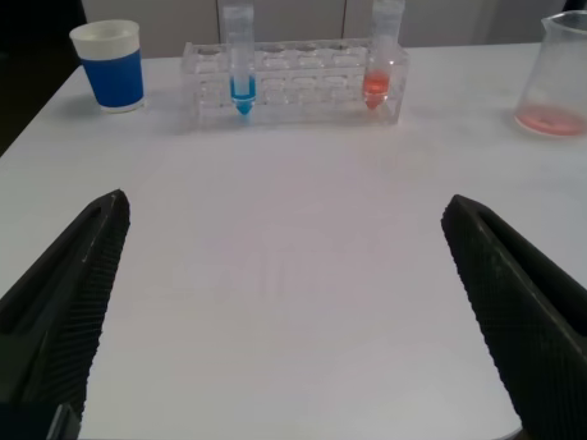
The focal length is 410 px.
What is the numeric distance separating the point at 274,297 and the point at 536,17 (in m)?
1.335

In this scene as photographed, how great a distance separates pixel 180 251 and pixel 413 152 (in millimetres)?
255

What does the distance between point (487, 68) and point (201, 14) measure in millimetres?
922

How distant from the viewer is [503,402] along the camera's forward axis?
0.786 ft

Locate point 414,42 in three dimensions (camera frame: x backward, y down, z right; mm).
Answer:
(-1228, -508, 345)

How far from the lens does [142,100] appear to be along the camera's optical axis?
0.503 metres

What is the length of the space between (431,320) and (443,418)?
6.4cm

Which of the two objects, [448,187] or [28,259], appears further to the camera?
[448,187]

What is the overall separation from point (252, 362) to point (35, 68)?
9.919 ft

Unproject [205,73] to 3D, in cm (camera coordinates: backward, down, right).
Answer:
(-42.7, -15.4, -9.3)

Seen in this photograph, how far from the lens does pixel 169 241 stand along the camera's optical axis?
1.059 feet

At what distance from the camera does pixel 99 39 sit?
46.5 cm

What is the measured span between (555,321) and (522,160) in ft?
1.291

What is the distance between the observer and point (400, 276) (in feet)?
0.999

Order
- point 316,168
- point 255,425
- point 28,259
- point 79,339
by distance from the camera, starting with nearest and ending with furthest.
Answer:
point 79,339 < point 255,425 < point 28,259 < point 316,168

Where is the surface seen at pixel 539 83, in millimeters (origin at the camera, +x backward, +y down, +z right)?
(-452, -140, 250)

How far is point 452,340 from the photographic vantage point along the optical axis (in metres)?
0.266

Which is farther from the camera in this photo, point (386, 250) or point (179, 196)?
point (179, 196)

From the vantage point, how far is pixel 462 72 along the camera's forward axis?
0.588 meters

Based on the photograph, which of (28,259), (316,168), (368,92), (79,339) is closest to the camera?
(79,339)

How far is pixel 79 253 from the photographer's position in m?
0.086

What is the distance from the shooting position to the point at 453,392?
241 millimetres

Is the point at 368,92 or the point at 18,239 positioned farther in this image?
the point at 368,92
